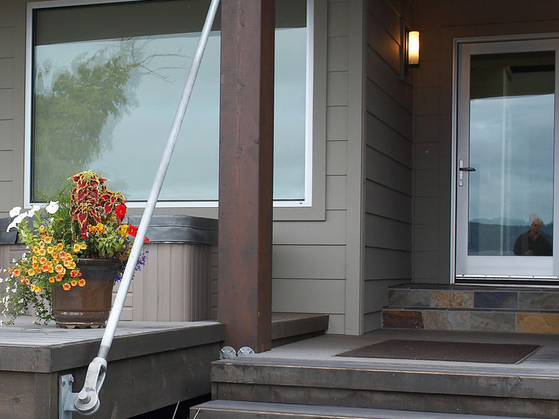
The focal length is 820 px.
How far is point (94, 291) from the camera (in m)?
3.23
